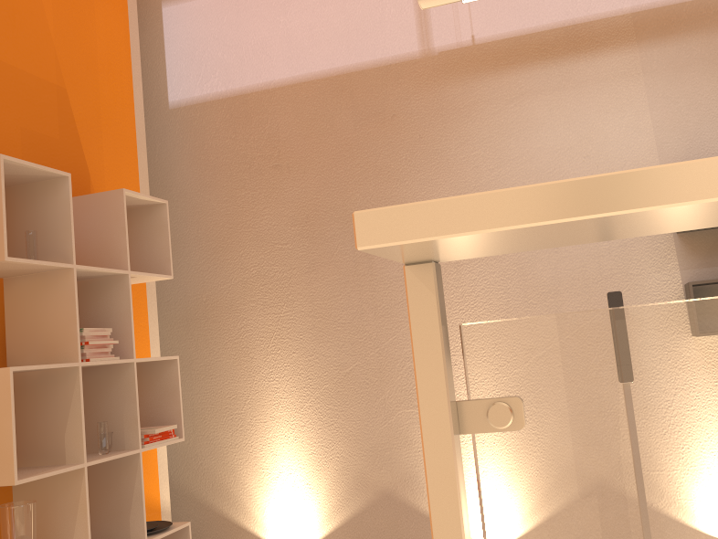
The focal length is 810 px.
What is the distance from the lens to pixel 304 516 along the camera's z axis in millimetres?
4665

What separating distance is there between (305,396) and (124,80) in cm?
209

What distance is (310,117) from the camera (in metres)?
4.82

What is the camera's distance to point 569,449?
73 centimetres

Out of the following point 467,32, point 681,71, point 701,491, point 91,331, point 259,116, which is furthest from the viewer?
point 259,116

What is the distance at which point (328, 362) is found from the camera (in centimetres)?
468

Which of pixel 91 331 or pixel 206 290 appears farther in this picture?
pixel 206 290

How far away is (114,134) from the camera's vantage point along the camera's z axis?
4.45 m

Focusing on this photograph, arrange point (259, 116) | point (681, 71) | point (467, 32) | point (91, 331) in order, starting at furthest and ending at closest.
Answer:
point (259, 116), point (467, 32), point (681, 71), point (91, 331)

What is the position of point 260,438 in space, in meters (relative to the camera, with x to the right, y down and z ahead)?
(-0.58, 0.99, 4.78)

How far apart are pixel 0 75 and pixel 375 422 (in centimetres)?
261

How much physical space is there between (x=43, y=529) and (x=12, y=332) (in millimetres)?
806

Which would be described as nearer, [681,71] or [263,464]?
[681,71]

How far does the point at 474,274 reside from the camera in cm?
446

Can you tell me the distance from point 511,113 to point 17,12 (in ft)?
8.39

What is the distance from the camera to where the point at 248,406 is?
4.82 meters

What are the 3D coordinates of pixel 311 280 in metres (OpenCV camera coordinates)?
(-0.28, 0.07, 4.75)

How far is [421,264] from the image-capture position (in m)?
0.74

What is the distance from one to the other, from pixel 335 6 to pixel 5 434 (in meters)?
3.09

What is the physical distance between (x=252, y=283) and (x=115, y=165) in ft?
3.43

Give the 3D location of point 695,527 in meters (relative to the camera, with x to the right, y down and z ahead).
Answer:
(0.29, 0.22, 0.69)

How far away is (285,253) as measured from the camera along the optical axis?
4.81 meters

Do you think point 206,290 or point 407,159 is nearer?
point 407,159
